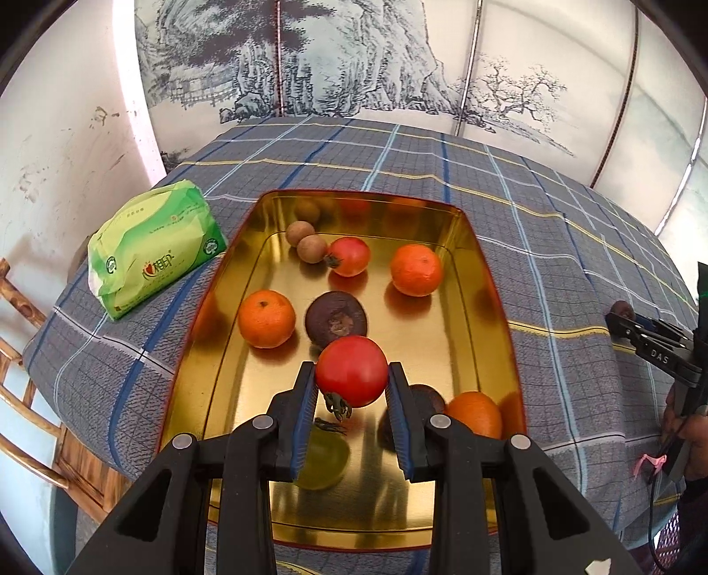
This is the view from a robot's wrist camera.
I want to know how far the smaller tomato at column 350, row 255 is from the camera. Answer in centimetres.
Roughly 20.2 cm from the viewpoint.
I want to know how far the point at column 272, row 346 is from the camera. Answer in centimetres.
Roughly 16.6 cm from the viewpoint.
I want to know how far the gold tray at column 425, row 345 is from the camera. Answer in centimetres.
Roughly 18.7 cm from the viewpoint.
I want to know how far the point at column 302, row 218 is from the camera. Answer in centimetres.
Roughly 23.5 cm from the viewpoint.
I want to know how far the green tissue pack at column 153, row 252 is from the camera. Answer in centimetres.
Roughly 17.5 cm from the viewpoint.
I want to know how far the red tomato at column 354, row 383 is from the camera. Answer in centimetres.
Roughly 9.9 cm from the viewpoint.
